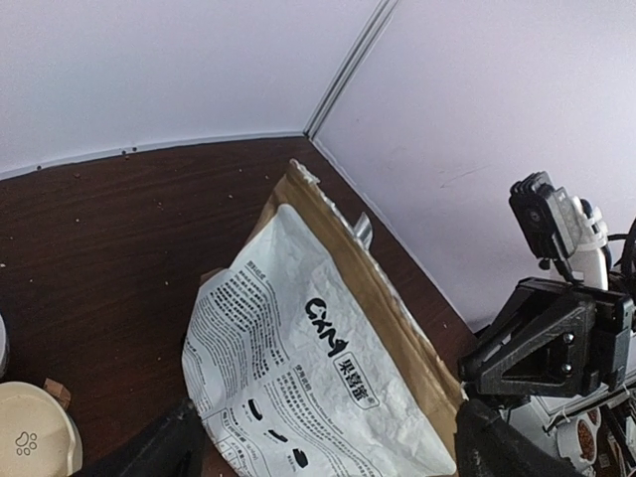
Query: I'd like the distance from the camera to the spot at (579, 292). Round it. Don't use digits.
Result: seventeen centimetres
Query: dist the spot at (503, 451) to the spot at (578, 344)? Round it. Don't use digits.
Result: fifteen centimetres
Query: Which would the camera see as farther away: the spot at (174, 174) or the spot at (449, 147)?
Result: the spot at (449, 147)
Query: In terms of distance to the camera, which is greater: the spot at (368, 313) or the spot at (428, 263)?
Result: the spot at (428, 263)
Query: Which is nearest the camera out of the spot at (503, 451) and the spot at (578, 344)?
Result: the spot at (503, 451)
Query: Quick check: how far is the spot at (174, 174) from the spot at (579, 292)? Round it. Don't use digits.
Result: sixty-one centimetres
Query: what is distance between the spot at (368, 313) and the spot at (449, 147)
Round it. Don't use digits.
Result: sixty-one centimetres
